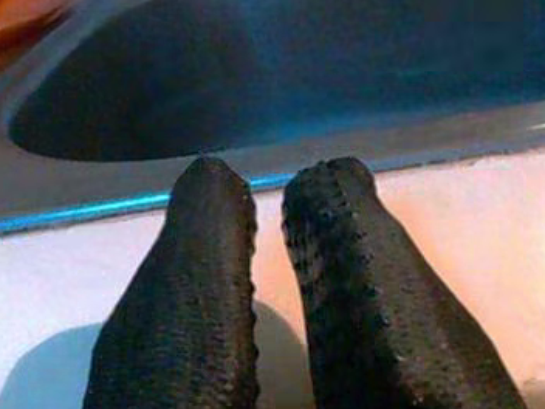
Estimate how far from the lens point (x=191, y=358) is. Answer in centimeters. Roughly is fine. 6
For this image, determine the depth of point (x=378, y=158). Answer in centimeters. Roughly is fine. 16
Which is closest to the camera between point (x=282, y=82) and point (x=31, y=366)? point (x=31, y=366)
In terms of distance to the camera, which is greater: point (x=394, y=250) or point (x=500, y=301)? point (x=500, y=301)
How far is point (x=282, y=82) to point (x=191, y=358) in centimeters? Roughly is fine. 46
